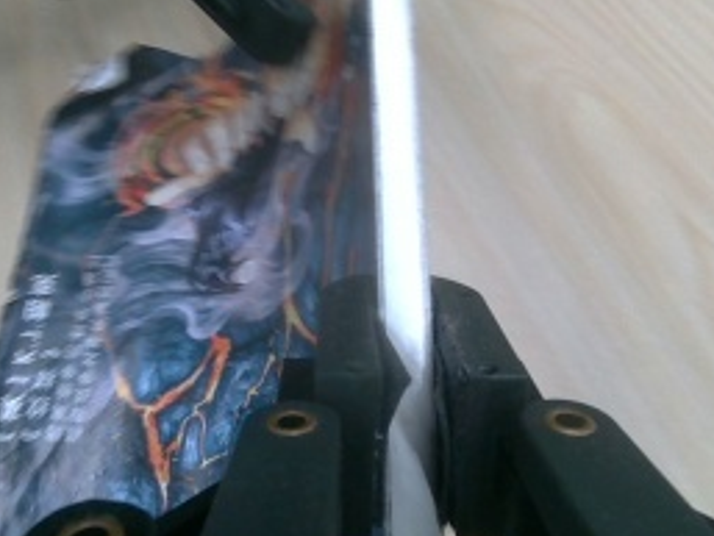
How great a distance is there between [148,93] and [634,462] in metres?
0.235

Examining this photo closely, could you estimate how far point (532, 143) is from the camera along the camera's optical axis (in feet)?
0.786

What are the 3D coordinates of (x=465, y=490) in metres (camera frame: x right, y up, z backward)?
(0.014, -0.028, -0.076)

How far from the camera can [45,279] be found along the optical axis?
0.204m

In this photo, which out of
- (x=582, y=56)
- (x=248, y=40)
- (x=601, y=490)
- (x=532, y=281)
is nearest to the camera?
(x=601, y=490)

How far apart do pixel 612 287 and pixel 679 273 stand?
0.97 inches

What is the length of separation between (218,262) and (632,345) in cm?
13.9

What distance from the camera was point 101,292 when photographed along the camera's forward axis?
0.199 metres

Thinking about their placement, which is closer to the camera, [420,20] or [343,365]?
[343,365]

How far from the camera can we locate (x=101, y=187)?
223 millimetres

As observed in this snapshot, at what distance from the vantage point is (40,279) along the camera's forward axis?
20.4cm

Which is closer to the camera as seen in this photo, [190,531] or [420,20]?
[190,531]

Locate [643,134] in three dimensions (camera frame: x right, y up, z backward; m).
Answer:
(0.112, 0.052, -0.241)

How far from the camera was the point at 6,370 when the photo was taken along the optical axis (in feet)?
0.626

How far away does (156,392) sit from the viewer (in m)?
0.185

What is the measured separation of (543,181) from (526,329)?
0.062 m

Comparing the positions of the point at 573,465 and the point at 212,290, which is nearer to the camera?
the point at 573,465

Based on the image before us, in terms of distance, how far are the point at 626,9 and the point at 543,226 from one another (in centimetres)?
12.5

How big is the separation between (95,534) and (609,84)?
0.257m

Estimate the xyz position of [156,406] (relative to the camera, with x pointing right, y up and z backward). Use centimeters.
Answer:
(-6.2, -4.3, -18.3)

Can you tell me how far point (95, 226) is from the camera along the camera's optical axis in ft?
0.699

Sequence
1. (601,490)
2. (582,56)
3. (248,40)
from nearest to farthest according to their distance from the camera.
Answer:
(601,490) < (248,40) < (582,56)

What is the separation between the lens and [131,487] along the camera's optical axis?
0.172 m
